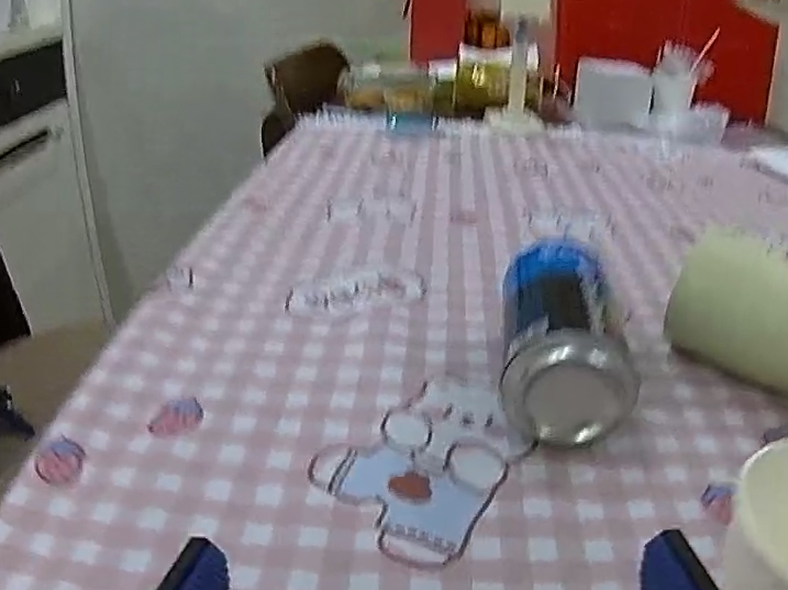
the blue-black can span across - 5.6 cm.
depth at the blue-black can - 30.9 cm.
